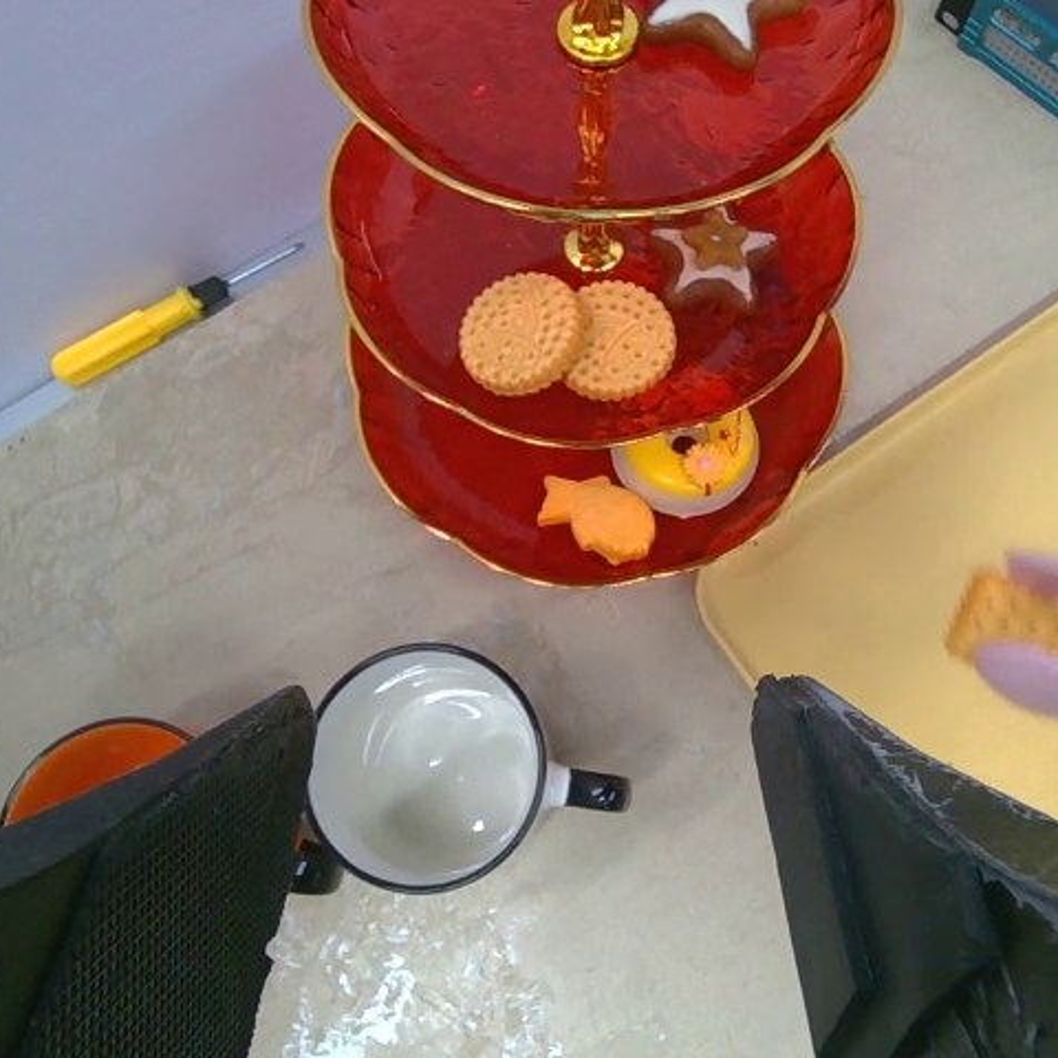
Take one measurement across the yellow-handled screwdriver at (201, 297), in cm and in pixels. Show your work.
True size ≈ 14.5 cm
Opposite edges: (55, 376), (302, 244)
Size in the image = sqrt((302 - 55)^2 + (376 - 244)^2) = 280 px
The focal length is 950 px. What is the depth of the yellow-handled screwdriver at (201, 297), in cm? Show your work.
Distance = focal length * true size / size in the image = 950 * 14.5 / 280 = 49.2 cm
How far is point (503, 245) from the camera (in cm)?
36.2
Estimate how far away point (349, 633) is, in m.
0.45
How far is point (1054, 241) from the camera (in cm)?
50.2
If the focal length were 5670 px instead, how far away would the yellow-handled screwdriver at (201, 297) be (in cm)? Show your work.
Distance = focal length * true size / size in the image = 5670 * 14.5 / 280 = 293.6 cm
